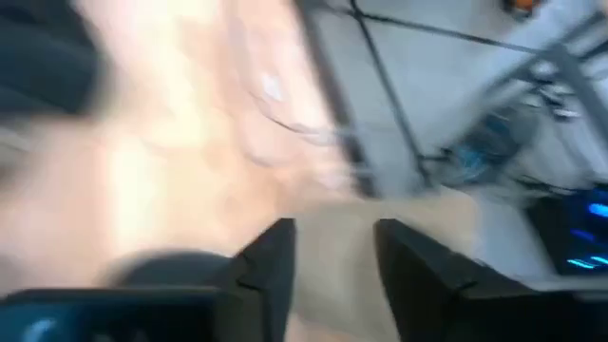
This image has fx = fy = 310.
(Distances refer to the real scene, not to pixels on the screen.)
Determine the distance from the spot at x=47, y=58 to the spot at x=48, y=254.
=> about 17.7 cm
Would you say the spot at x=48, y=254 or the spot at x=275, y=17 is farther from the camera?
=> the spot at x=275, y=17
What is the distance between the camera and the spot at x=388, y=110?
=> about 198.2 cm
